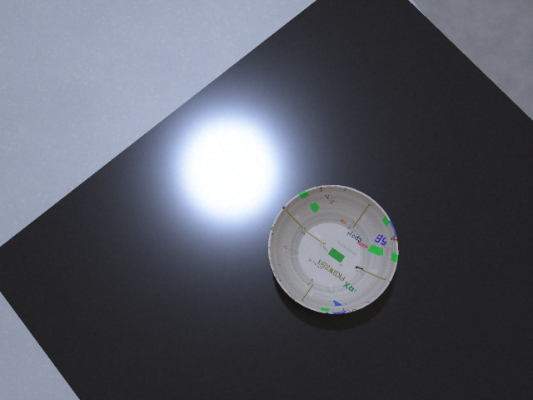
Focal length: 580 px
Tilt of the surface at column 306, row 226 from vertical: 45°
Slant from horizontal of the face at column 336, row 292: 47°
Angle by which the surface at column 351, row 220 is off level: 47°
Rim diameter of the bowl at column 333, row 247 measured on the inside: 0.093 meters
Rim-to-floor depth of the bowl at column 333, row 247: 0.028 meters
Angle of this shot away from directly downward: 14°
